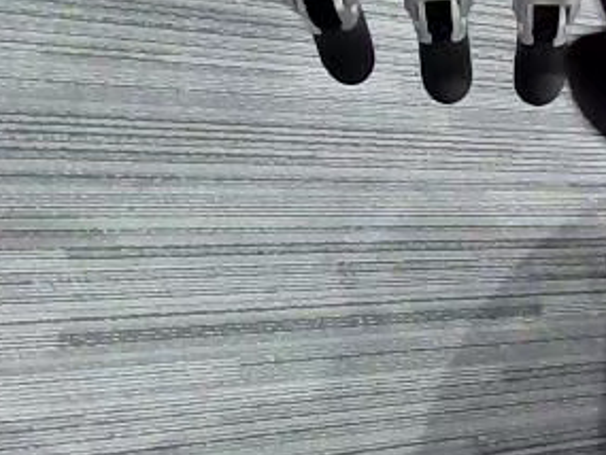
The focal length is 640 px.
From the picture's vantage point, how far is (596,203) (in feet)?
2.12

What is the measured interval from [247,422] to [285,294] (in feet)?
0.36

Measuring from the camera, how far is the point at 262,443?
0.58 m

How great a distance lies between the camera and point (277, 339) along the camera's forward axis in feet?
1.93

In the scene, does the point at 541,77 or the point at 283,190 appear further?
the point at 283,190

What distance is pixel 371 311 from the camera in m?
0.60

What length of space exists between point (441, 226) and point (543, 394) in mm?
196

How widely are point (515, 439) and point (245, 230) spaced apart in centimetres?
32.2

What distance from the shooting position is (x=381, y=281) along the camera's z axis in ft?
1.97

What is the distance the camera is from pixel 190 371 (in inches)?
22.87

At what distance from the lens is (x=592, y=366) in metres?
0.62

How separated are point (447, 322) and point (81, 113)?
0.37m

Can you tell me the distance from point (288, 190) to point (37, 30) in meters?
0.24

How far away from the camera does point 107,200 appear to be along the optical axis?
591mm

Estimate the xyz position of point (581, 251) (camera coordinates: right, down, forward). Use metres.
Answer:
(0.290, 0.028, 0.635)

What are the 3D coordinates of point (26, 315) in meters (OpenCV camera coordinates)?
(-0.207, 0.067, 0.577)

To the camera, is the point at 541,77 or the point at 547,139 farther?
the point at 547,139

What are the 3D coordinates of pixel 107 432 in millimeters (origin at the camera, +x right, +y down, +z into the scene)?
(-147, 161, 574)

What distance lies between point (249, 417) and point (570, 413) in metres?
0.31

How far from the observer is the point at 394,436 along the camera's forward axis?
58.9 centimetres

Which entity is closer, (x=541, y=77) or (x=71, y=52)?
(x=541, y=77)
